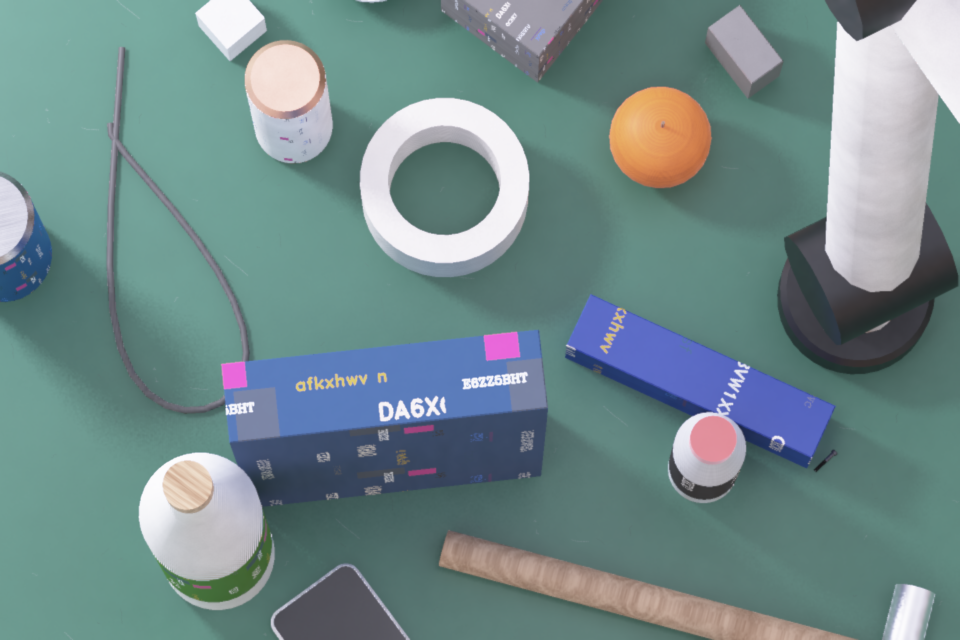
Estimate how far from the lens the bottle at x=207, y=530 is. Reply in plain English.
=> The depth is 2.50 m.
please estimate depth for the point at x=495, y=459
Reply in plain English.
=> 2.65 m.
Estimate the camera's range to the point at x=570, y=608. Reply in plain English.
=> Somewhere near 2.72 m.
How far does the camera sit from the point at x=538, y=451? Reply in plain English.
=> That's 2.64 m.
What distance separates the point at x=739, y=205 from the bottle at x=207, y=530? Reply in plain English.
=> 0.49 m or so.
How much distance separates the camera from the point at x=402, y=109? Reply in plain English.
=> It's 2.74 m away.
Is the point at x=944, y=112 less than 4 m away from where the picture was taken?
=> yep
